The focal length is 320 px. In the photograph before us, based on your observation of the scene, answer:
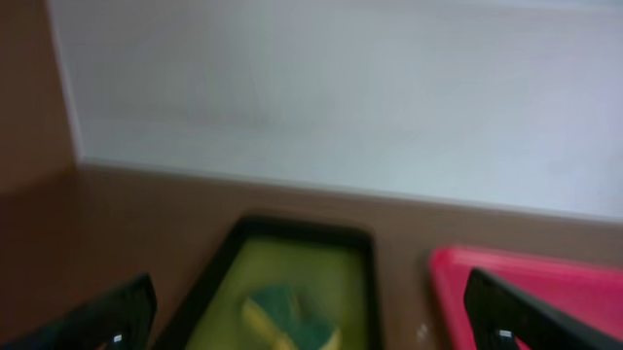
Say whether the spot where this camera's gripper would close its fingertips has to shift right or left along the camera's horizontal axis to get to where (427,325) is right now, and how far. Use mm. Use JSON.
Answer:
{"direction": "right", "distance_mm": 127}

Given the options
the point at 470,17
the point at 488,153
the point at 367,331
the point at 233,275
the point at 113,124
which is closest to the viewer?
the point at 367,331

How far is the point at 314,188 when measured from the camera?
66.4 cm

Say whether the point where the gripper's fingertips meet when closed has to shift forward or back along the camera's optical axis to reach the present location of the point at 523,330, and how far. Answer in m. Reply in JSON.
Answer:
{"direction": "back", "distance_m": 0.025}

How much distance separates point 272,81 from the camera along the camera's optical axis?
1.955 feet

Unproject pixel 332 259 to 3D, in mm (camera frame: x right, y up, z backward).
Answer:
(27, -115, -438)

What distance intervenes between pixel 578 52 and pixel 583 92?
7.0 centimetres

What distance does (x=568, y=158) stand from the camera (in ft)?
1.927

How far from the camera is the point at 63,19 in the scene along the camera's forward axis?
600mm

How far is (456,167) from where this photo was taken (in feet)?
2.024

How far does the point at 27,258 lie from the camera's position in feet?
1.301

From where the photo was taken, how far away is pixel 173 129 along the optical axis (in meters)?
0.655

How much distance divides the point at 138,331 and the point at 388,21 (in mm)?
574

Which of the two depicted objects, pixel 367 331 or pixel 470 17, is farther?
pixel 470 17

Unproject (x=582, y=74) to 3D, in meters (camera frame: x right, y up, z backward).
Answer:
(0.460, 0.173, -0.533)

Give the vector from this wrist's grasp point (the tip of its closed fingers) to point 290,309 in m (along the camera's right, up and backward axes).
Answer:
(-0.021, -0.099, -0.218)

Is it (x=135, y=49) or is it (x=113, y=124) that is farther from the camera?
(x=113, y=124)

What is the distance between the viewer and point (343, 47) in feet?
1.838

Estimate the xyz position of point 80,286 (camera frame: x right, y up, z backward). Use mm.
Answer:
(-266, -127, -358)

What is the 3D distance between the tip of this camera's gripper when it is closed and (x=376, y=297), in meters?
0.263

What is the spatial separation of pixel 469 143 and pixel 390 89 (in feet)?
0.601

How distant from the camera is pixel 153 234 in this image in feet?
1.523

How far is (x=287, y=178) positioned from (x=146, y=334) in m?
0.578

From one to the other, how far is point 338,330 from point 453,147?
1.396ft

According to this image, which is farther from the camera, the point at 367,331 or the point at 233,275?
the point at 233,275

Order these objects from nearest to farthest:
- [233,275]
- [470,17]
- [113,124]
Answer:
[233,275], [470,17], [113,124]

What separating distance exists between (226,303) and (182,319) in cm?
6.2
